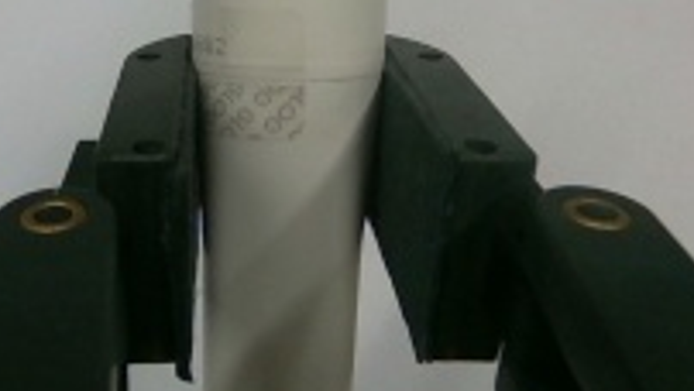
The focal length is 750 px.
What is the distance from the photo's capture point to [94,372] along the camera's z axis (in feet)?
0.183

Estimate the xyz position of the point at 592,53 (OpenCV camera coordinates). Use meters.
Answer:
(0.069, -0.041, 0.223)

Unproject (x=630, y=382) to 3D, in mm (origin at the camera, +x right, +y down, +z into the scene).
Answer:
(21, 14, 61)

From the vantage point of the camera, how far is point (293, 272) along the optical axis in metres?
0.095

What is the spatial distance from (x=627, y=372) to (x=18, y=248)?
0.174 feet

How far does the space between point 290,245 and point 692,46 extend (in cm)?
17.5

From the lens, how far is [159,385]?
19.0 cm

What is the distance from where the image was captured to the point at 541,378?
0.079m

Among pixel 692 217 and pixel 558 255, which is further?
pixel 692 217

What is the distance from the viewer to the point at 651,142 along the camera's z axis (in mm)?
217

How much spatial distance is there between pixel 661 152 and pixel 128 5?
0.157 m

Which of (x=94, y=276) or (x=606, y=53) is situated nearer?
(x=94, y=276)

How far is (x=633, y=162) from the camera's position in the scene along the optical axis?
216 millimetres

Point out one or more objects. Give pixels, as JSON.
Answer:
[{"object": "tube", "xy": [286, 149]}]

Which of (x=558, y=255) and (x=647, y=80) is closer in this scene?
(x=558, y=255)

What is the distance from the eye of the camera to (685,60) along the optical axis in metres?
0.224

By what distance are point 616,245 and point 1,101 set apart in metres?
0.183

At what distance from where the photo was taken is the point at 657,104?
8.68 inches
